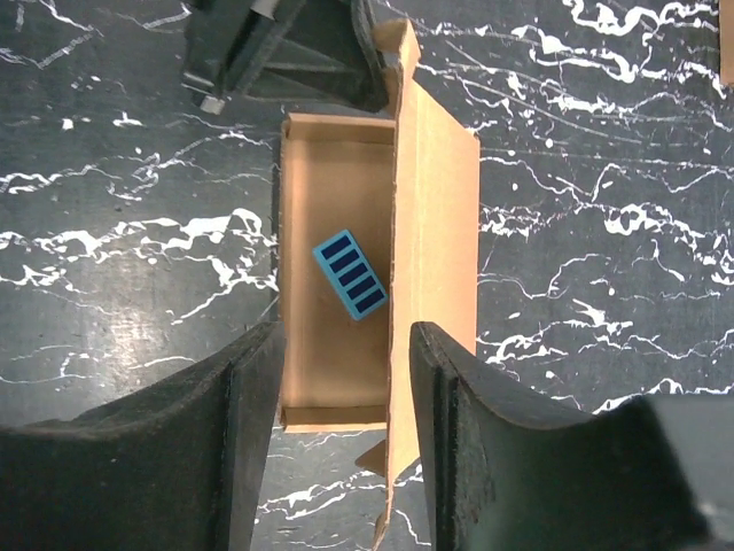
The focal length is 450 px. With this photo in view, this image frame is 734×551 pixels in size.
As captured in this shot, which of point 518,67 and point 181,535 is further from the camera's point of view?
point 518,67

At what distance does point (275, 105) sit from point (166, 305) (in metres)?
0.155

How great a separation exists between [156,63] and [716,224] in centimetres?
48.2

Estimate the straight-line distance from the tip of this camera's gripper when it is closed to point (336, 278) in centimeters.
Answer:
16.1

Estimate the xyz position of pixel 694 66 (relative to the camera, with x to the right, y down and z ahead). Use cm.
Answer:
(29.3, -19.2, 40.1)

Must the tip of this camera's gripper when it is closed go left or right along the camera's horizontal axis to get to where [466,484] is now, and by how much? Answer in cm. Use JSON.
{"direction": "right", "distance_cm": 2.6}

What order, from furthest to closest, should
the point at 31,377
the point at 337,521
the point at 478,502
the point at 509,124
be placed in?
the point at 509,124, the point at 337,521, the point at 31,377, the point at 478,502

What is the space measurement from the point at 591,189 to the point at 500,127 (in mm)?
96

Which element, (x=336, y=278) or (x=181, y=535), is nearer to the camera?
(x=181, y=535)

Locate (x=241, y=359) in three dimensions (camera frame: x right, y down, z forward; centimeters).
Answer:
(-3.0, 1.9, 10.6)

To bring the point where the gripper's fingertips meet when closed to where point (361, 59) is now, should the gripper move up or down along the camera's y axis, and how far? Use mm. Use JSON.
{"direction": "up", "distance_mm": 113}

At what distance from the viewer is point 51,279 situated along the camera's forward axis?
0.280 meters

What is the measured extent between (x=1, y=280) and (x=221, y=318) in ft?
0.434

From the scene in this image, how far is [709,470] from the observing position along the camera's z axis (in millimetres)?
31

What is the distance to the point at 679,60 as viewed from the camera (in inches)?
15.61

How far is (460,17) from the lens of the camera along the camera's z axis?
34.5 centimetres

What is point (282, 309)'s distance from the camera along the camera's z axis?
315mm

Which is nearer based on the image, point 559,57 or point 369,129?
point 369,129

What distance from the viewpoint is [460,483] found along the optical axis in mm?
84

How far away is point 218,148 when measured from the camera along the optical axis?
303mm

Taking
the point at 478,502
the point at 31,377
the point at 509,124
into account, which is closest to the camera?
the point at 478,502

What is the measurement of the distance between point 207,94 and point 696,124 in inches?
17.03

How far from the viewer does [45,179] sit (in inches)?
10.98

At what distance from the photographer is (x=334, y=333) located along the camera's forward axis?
0.322 m

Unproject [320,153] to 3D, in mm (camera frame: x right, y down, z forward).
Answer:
(-33, -89, 318)

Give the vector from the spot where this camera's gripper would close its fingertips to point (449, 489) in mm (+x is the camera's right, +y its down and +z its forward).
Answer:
(25, 28, -54)
